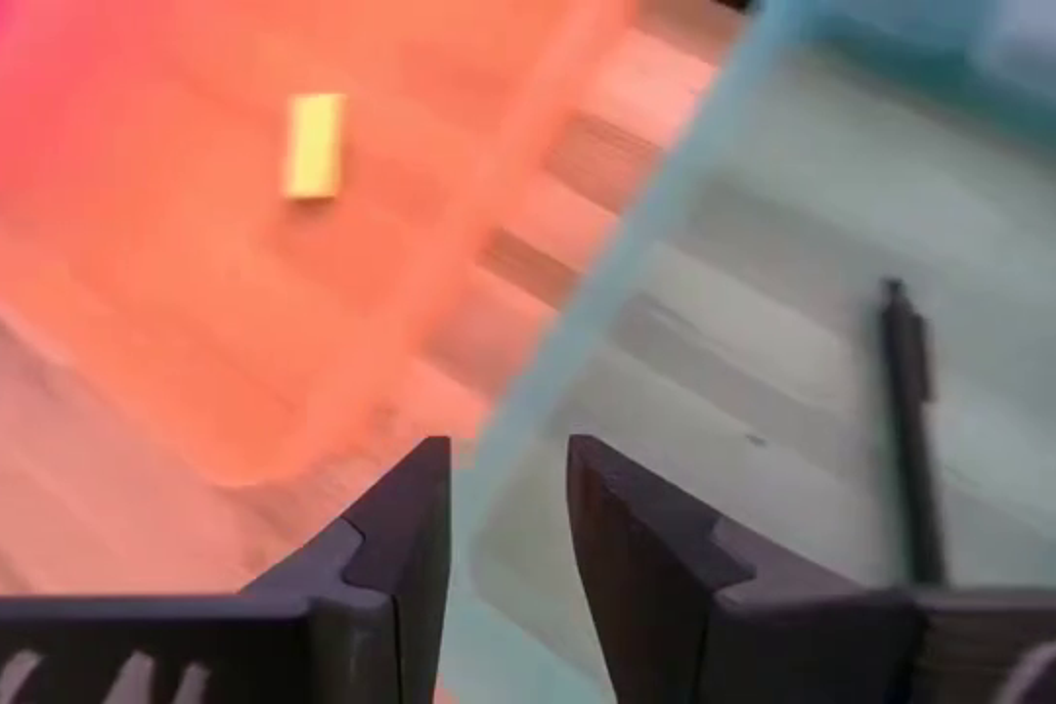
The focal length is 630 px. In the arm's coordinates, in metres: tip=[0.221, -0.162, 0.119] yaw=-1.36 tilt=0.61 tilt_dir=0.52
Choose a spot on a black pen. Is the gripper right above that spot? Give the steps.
Black pen: pixel (906, 423)
Spot straight below the gripper: (559, 480)
Gap right in the image ≈ 0.117 m
Gap up in the image ≈ 0.018 m
Image right, in the arm's axes = (cos(yaw), sin(yaw)) = (cos(-1.36), sin(-1.36)) = (0.209, -0.978)
Image up, in the arm's axes = (-sin(yaw), cos(yaw)) = (0.978, 0.209)
Move = gap right × image right + gap up × image up = 0.117 × (0.209, -0.978) + 0.018 × (0.978, 0.209) = (0.042, -0.111) m
New position = tip + move = (0.221, -0.162) + (0.042, -0.111) = (0.263, -0.273) m
Distance to move = √(0.042² + (-0.111)²) = 0.119 m
Lined up (within 0.02 m)? 0.119 ≥ 0.02, so no
